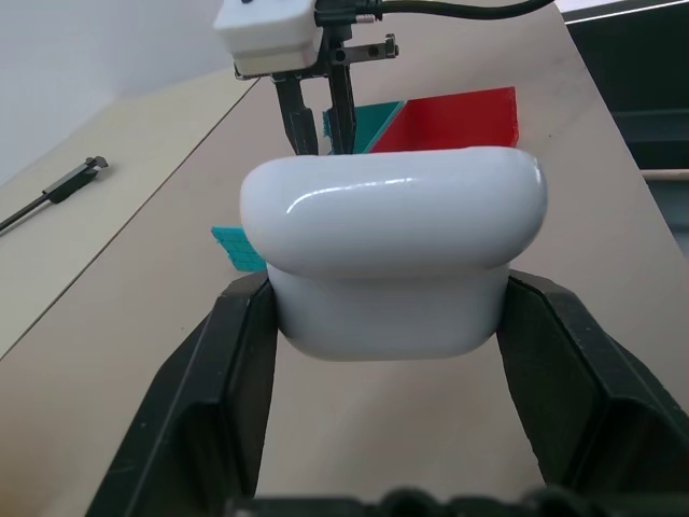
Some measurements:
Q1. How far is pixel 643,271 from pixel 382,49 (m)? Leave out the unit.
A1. 0.176

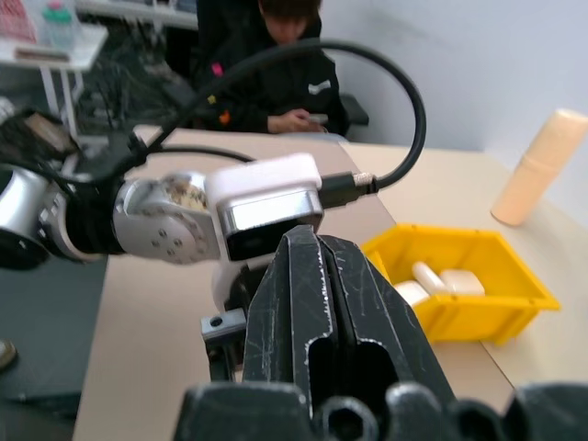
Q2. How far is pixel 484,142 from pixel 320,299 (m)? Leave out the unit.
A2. 0.919

